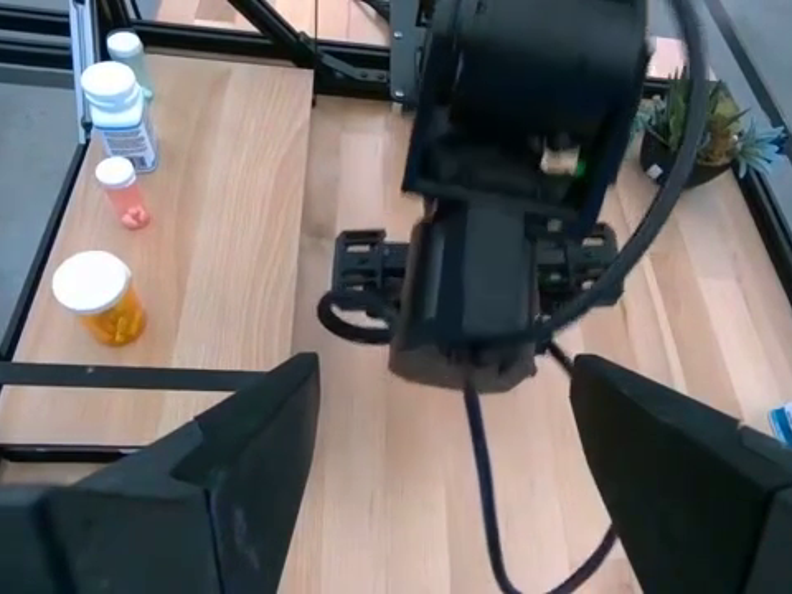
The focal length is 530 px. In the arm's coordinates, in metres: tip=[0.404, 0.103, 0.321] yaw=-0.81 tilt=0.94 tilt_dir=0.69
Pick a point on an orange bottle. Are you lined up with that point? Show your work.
Orange bottle: at (98, 297)
Going straight down, the gripper lands at: (360, 560)
Error right in the picture: about -0.181 m
Error up in the picture: about 0.135 m
Picture right, in the arm's axes = (cos(yaw), sin(yaw)) = (cos(-0.81), sin(-0.81)) = (0.689, -0.724)
Picture up, in the arm's axes = (-sin(yaw), cos(yaw)) = (0.724, 0.689)
Move = error right * picture right + error up * picture up = -0.181 * (0.689, -0.724) + 0.135 * (0.724, 0.689) = (-0.027, 0.224) m
New position = tip + move = (0.404, 0.103) + (-0.027, 0.224) = (0.377, 0.327) m
Distance to move = sqrt((-0.027)^2 + 0.224^2) = 0.226 m
Lined up (within 0.02 m)? 0.226 >= 0.02, so no
